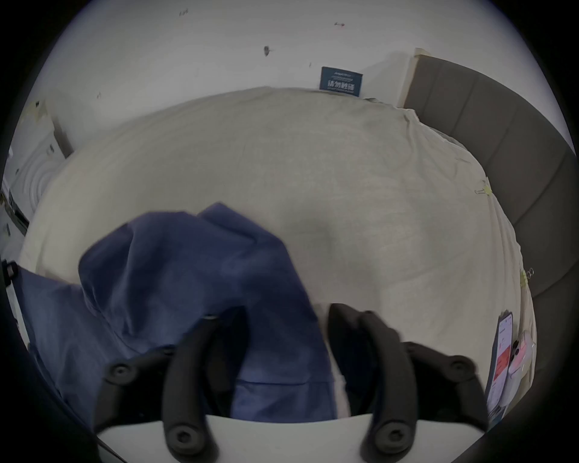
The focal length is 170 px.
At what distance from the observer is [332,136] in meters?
0.246

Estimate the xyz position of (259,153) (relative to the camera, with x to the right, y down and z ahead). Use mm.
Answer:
(-40, -103, 209)

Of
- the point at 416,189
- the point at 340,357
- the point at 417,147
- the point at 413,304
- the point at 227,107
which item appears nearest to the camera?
the point at 340,357

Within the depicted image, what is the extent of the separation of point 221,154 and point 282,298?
0.660ft

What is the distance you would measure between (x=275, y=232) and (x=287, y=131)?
7.79 inches

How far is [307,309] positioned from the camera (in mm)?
118

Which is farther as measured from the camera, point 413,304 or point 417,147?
point 417,147

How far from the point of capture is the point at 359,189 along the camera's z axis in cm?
17.7

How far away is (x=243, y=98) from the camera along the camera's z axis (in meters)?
0.412

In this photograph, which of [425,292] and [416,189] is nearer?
[425,292]

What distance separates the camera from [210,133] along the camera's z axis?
25.2 centimetres

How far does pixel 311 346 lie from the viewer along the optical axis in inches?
4.04

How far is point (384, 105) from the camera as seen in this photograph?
1.502 feet

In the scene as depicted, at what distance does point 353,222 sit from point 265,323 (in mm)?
115

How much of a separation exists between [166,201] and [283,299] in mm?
167

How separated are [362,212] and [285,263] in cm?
9.1

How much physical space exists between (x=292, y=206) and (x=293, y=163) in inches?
2.78

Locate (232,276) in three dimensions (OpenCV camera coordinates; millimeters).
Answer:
(-45, 35, 127)

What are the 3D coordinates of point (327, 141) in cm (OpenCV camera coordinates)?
(5.7, -13.8, 23.4)

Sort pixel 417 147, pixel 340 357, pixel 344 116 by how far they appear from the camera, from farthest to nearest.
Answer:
1. pixel 344 116
2. pixel 417 147
3. pixel 340 357

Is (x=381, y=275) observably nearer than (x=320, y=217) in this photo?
Yes

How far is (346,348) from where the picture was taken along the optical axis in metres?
0.079

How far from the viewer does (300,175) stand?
0.608 ft
